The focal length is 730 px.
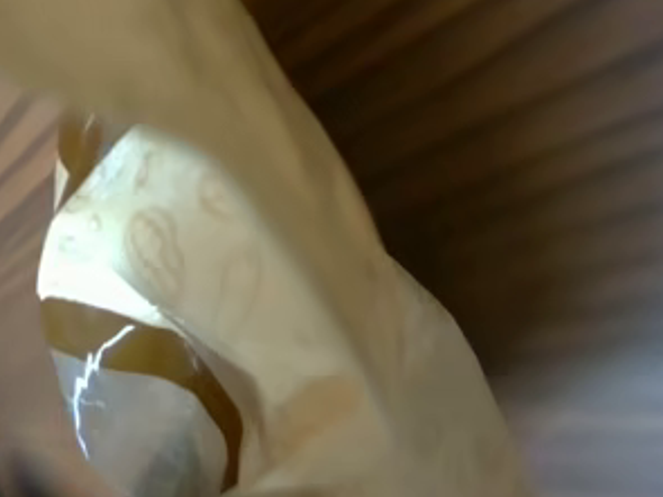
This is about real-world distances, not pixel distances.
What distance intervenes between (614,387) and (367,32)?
0.284 ft

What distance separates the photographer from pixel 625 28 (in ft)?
0.39

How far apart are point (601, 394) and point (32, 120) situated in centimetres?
15.3

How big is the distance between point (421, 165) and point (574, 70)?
3.4 cm

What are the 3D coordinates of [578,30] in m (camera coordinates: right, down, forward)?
(0.038, -0.035, 0.120)

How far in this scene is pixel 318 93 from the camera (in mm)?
146

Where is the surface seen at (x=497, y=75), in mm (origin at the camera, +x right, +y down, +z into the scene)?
(28, -30, 129)

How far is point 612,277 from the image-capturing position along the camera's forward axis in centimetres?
14.4

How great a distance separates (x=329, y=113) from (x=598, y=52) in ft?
0.17

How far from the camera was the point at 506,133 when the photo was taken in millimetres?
135

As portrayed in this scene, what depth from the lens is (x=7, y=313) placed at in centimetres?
25.6

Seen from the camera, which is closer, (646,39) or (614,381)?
(646,39)

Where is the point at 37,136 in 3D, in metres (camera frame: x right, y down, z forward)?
(-0.082, -0.031, 0.192)

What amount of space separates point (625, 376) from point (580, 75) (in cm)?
6.3

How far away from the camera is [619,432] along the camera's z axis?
164mm

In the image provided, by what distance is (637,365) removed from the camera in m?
0.15

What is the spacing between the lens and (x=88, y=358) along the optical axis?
0.12m

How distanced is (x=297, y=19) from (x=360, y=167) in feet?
0.11

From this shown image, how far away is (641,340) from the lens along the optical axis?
0.15 meters
